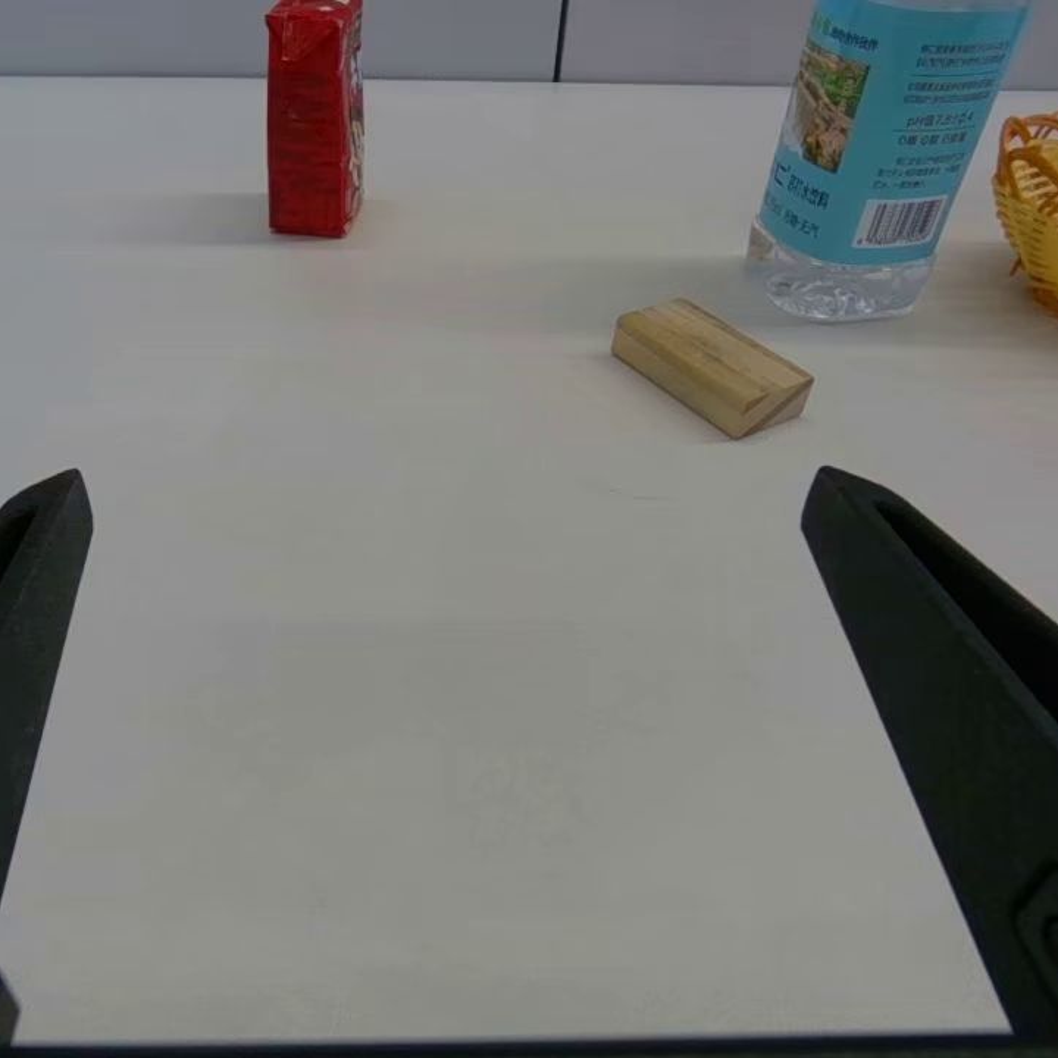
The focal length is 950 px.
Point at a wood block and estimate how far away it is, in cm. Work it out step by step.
Location: (713, 369)
Edge pixels: (621, 315), (791, 418)
Span in pixels = √((791 - 621)² + (418 - 315)²) = 199 px
Physical span ≈ 6.6 cm
Distance = focal length · physical span / span in pixels = 950 · 6.6 / 199 = 31.5 cm
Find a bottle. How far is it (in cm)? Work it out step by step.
Location: (867, 163)
Edge pixels: (784, 121), (965, 173)
Span in pixels = √((965 - 784)² + (173 - 121)²) = 188 px
Physical span ≈ 6.3 cm
Distance = focal length · physical span / span in pixels = 950 · 6.3 / 188 = 31.8 cm
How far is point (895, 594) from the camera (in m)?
0.10
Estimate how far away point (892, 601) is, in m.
0.10
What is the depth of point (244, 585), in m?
0.25
